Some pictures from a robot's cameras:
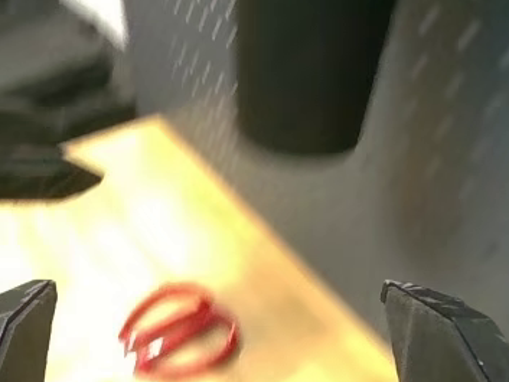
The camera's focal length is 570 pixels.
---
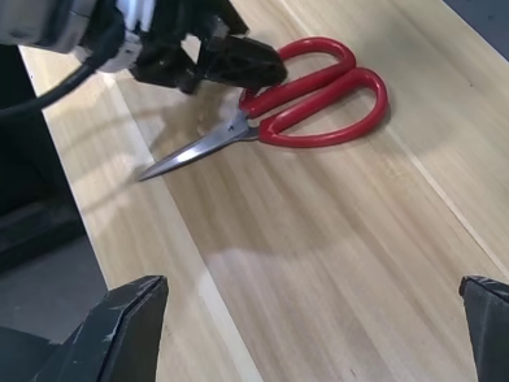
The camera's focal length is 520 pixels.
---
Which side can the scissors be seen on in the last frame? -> Right.
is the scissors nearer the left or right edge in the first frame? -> Left.
